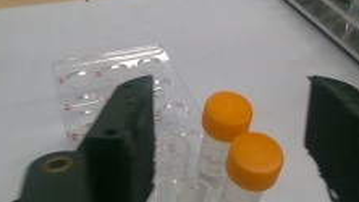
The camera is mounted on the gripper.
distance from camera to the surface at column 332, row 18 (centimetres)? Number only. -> 40.2
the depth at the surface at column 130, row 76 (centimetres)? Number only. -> 23.6
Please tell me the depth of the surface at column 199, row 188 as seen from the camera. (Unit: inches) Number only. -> 6.8
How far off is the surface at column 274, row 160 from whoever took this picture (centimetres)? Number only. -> 12.8
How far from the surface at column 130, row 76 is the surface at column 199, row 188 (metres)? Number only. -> 0.096
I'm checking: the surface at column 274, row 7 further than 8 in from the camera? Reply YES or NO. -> YES
